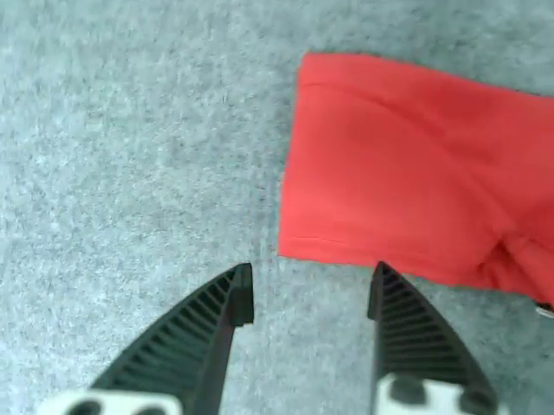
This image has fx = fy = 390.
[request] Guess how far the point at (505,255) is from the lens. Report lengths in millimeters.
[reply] around 230 millimeters
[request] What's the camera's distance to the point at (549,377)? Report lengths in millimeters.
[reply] around 244 millimeters
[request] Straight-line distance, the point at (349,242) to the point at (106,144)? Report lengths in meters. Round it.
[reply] around 0.17 meters
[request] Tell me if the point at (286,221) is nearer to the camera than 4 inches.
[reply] nope
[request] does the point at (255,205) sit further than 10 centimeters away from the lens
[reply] yep
